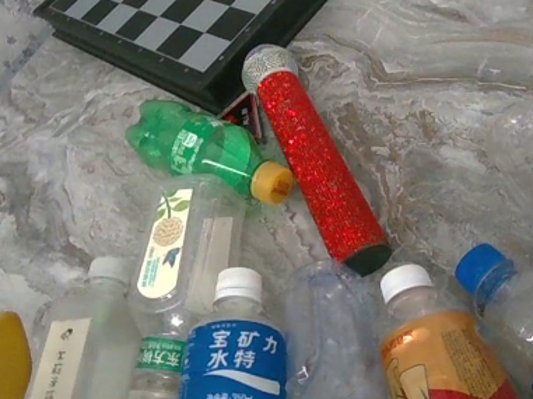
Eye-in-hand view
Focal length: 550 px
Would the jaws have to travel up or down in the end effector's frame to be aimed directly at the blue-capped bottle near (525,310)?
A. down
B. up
A.
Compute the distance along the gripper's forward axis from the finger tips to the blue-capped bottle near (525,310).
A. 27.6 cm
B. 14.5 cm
B.
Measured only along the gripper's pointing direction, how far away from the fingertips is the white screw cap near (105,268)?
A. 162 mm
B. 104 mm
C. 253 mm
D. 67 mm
C.
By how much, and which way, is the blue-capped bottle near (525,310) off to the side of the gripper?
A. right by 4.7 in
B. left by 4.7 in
A.
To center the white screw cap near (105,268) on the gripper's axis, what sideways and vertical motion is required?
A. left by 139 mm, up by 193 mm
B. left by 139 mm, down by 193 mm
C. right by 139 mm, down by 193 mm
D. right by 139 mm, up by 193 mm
B.
